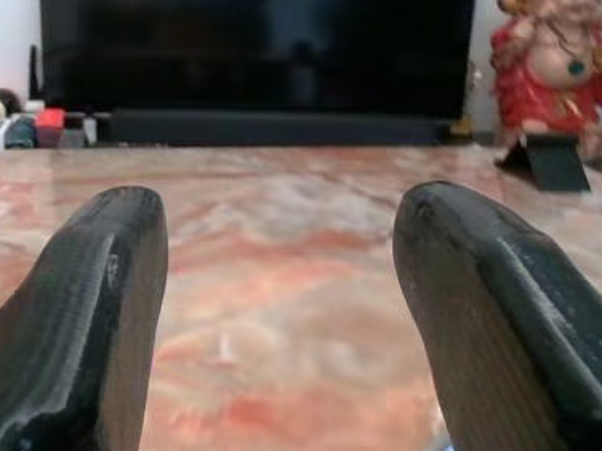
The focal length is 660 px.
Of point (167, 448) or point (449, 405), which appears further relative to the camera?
point (167, 448)

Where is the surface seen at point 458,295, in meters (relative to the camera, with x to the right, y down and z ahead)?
(0.019, 0.008, 0.082)

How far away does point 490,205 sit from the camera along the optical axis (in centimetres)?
9.0

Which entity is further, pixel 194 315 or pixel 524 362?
pixel 194 315

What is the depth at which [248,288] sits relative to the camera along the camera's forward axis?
1.665 feet

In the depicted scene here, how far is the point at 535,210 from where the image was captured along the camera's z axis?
727 mm

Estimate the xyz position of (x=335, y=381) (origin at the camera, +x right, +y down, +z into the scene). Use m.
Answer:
(0.019, 0.092, 0.400)

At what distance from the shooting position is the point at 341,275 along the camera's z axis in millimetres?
539

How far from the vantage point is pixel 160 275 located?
0.331 ft

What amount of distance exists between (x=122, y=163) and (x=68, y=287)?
0.798 meters

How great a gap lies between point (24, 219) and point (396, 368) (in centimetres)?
39.3

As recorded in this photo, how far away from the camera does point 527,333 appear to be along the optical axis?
0.220 ft

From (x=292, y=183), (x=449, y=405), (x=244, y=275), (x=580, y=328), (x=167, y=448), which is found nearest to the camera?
(x=580, y=328)

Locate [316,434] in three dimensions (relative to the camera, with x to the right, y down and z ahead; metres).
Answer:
(0.007, 0.109, 0.355)

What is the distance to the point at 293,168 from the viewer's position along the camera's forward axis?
2.776 feet

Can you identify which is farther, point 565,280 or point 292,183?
point 292,183

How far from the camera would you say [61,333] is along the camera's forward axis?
62 mm

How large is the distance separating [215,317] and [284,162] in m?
0.437

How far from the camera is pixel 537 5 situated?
5.118ft

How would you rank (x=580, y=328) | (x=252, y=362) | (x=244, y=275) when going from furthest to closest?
1. (x=244, y=275)
2. (x=252, y=362)
3. (x=580, y=328)

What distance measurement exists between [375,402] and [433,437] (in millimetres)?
38

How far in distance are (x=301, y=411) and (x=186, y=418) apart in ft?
0.208
